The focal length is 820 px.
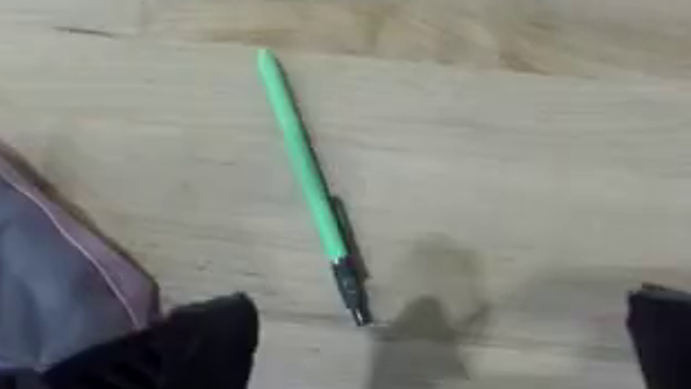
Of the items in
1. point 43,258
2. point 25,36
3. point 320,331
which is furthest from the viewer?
point 25,36

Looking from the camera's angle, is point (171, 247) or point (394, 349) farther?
point (171, 247)

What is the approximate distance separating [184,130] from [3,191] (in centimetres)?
8.8

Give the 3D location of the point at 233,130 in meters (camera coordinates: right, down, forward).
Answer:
(-0.055, -0.031, 0.424)

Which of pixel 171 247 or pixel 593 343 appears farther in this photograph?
pixel 171 247

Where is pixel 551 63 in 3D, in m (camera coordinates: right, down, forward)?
(0.102, -0.065, 0.402)

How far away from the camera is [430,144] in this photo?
40.5 cm

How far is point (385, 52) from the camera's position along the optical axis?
1.368ft

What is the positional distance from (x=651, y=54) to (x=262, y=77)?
194 mm

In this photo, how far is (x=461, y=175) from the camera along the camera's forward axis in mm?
400

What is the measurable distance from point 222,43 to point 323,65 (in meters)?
0.053

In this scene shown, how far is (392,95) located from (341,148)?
0.037m

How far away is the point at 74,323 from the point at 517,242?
203 mm

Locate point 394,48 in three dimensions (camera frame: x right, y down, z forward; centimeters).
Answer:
(2.6, -7.3, 41.6)

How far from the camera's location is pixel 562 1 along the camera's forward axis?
40.6cm

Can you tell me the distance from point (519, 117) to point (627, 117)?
5.2cm

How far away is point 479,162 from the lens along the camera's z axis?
0.400 m

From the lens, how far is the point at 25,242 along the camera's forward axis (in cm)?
37.6

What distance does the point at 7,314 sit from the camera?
349mm

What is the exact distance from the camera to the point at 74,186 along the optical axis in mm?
433

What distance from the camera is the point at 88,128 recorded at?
437 millimetres

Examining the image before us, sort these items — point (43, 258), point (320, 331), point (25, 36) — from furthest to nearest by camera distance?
point (25, 36) > point (320, 331) > point (43, 258)

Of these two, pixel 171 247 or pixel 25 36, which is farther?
pixel 25 36
